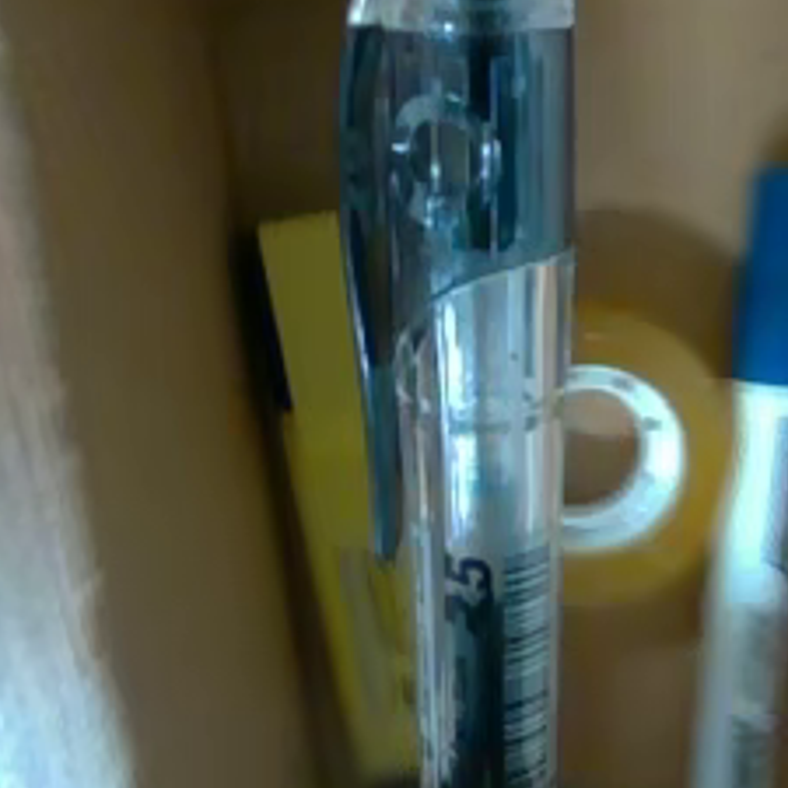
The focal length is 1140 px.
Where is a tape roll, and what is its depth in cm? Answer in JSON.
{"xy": [635, 537], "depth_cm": 21.3}
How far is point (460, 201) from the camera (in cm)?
6.8
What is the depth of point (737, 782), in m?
0.228
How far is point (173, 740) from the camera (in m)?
0.145
